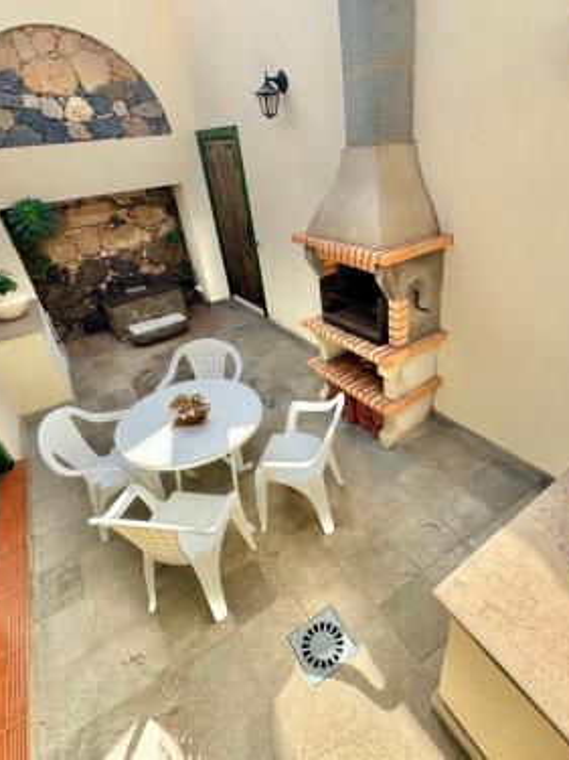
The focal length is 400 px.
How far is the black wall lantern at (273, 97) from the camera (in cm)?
316.4
